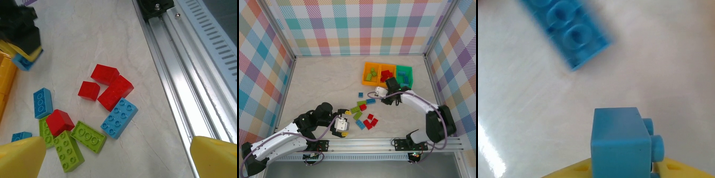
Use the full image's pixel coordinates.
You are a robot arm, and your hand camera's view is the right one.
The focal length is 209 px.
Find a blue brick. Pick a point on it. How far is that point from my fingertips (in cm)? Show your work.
Where the fingertips would meet: pixel (627, 169), depth ≈ 9.3 cm
Blue brick: pixel (618, 146), depth ≈ 6.5 cm
Forward = object depth - fingertip depth = 6.5 - 9.3 = -2.8 cm
Right of the fingertips ≈ -0.3 cm
Down from the fingertips ≈ -1.8 cm
Distance = √(forward² + right² + down²) = √((-2.8)² + (-0.3)² + (-1.8)²) = 3.3 cm
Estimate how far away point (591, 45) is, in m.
0.13
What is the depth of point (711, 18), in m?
0.18
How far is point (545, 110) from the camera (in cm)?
15.0
